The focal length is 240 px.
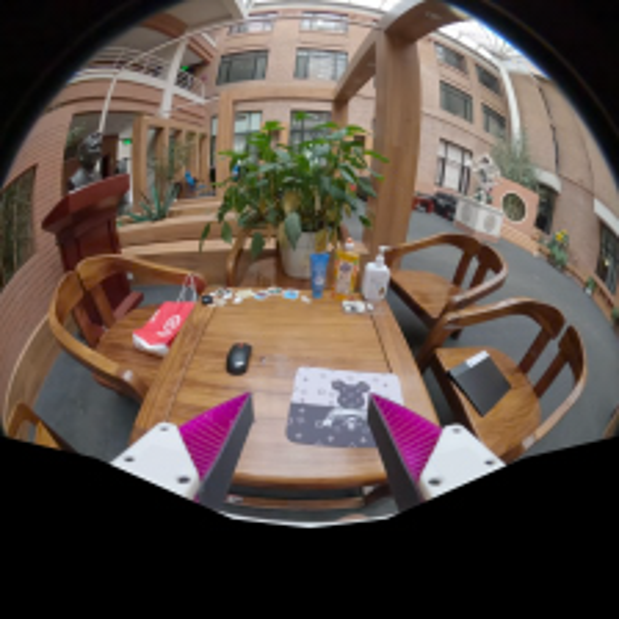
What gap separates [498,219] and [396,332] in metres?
5.978

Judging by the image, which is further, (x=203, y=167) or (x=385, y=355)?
(x=203, y=167)

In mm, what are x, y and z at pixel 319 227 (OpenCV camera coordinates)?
(48, -417, 1202)

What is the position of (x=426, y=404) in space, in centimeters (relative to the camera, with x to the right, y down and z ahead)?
(28.0, 23.0, 49.7)

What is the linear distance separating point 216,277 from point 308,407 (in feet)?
5.512

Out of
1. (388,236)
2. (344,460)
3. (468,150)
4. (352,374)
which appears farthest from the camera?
(468,150)

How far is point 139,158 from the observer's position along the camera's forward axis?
3522 millimetres

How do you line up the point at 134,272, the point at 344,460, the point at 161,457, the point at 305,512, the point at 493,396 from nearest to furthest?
the point at 161,457
the point at 344,460
the point at 305,512
the point at 493,396
the point at 134,272

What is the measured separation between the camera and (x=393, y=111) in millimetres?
1241

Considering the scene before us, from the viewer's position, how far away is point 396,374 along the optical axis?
0.580m

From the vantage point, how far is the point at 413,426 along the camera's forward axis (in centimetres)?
10.8

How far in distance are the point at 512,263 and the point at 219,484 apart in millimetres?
5402

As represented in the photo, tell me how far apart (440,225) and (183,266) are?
572.3 cm

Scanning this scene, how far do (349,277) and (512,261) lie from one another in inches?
196.82

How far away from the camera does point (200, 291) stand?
1.010 meters

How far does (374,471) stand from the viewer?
1.204 feet

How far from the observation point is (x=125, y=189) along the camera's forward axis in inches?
46.38

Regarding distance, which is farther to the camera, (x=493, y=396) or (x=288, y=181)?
(x=288, y=181)

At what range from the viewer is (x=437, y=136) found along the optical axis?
5.690 metres

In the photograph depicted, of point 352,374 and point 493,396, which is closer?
point 352,374

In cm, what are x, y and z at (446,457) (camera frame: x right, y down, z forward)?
(5.8, 6.3, 7.5)

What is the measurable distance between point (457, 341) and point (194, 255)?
7.091 feet

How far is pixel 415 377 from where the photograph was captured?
1.874ft
